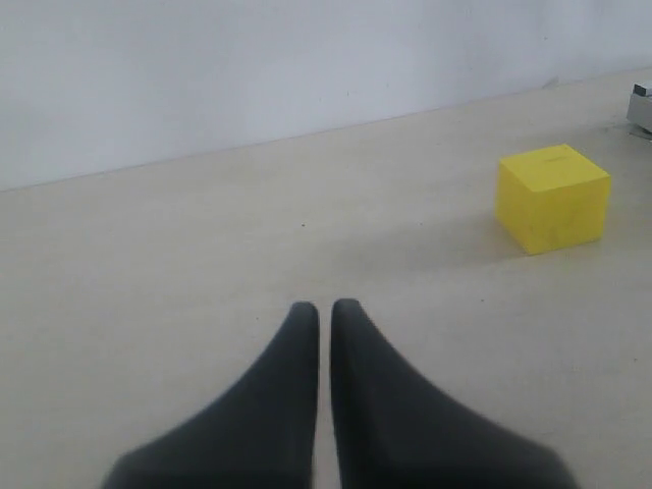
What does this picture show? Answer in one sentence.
A yellow cube sits on a pale surface in front of a plain whitish wall, with dark gripper fingers reaching in from the bottom.
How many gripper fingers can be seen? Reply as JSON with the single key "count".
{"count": 2}
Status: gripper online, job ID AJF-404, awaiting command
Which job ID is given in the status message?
The job ID is AJF-404.
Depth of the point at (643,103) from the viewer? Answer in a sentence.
It's 52.9cm away.
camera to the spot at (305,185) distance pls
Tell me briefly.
54.0cm, roughly.
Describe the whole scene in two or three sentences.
A mostly empty, pale beige surface stretches back to a plain whitish wall. A yellow cube rests toward the right, and part of a grey object with a dark top is cut off by the right edge. Two dark gripper fingers point into the view from the bottom.
